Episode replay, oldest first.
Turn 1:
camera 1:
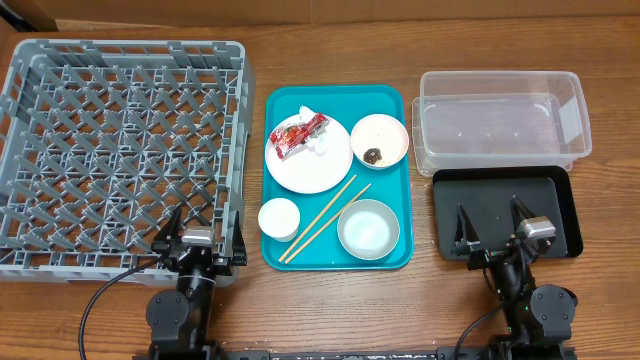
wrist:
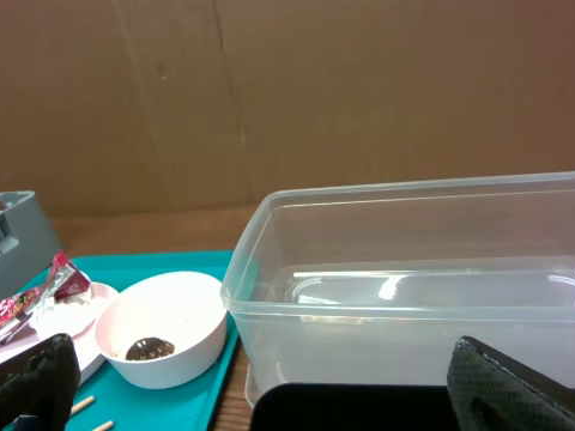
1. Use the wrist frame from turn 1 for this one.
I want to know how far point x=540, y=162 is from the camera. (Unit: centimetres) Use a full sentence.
The estimated depth of point x=540, y=162 from the camera is 56.5 centimetres.
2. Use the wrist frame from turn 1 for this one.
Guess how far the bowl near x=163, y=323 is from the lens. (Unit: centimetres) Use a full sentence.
The estimated depth of the bowl near x=163, y=323 from the camera is 36.8 centimetres.
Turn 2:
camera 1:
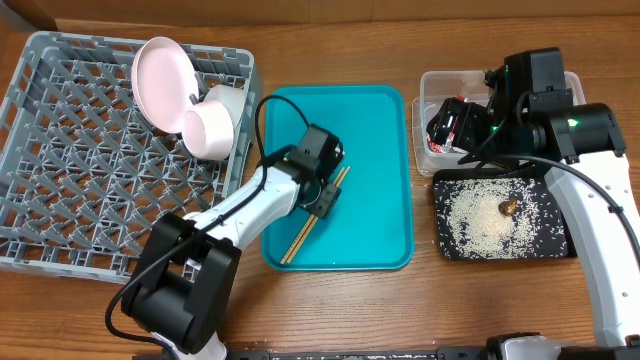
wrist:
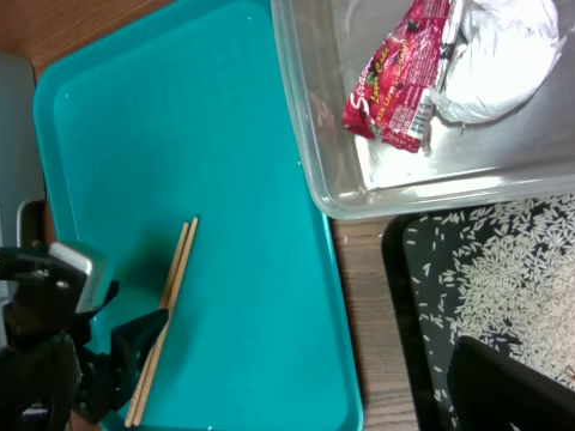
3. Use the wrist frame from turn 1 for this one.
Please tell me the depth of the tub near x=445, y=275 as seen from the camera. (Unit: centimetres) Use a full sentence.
Along the camera's viewing axis, the tub near x=445, y=275 is 40.9 centimetres out.
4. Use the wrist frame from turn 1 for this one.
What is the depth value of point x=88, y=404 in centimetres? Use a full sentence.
The depth at point x=88, y=404 is 30.9 centimetres.
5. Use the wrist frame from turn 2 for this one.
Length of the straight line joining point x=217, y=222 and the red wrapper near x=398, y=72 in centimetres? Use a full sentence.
From point x=217, y=222 to the red wrapper near x=398, y=72 it is 19.6 centimetres.
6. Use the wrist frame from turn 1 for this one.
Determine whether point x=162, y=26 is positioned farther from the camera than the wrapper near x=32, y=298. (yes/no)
yes
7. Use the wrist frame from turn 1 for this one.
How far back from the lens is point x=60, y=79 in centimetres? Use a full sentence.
Point x=60, y=79 sits 59.2 centimetres from the camera.
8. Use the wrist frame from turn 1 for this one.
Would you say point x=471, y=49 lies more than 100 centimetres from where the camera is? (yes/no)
no
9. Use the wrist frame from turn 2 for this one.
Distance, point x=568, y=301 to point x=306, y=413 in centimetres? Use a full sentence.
The distance of point x=568, y=301 from point x=306, y=413 is about 21.8 centimetres.
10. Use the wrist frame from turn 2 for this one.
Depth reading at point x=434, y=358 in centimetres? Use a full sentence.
The camera is separated from point x=434, y=358 by 29.8 centimetres.
